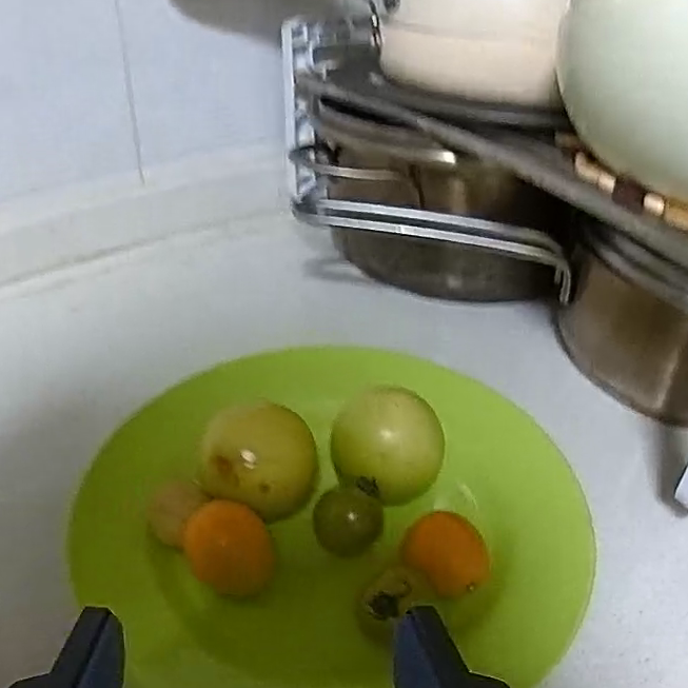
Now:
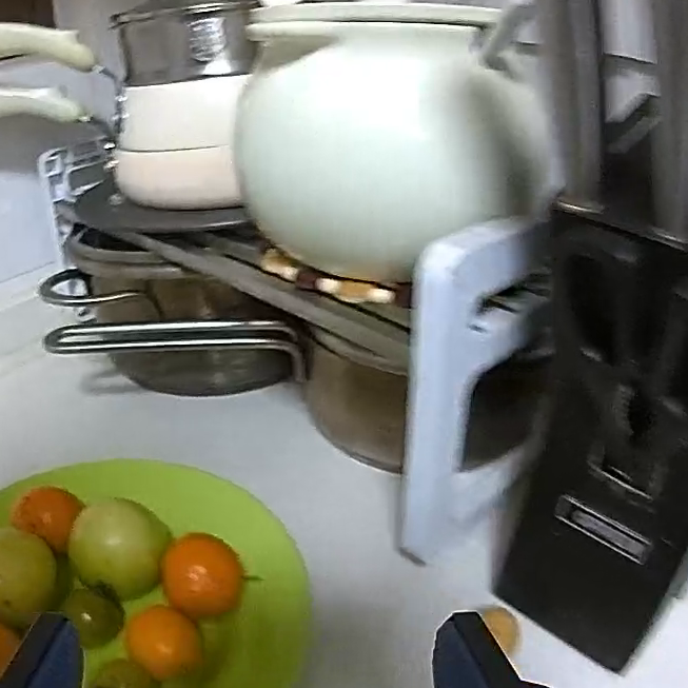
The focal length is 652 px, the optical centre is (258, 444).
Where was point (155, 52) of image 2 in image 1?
out of view
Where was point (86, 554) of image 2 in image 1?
[354, 446]
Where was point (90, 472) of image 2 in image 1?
[327, 360]
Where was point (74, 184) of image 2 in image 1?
[317, 59]
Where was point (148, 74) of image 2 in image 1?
out of view
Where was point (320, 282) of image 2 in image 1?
[644, 200]
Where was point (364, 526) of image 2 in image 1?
[623, 465]
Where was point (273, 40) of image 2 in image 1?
out of view
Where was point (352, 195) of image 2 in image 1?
out of view
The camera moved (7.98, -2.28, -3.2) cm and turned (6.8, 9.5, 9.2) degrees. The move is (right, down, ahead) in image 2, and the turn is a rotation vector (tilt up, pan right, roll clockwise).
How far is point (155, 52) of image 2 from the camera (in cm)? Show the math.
Same point in image 1: out of view, so can't triangulate
Estimated depth ≈ 36.6 cm
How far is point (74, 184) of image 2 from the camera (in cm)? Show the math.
Same point in image 1: (317, 59)
Lens distortion: too large to triangulate
Estimated depth ≈ 49.4 cm
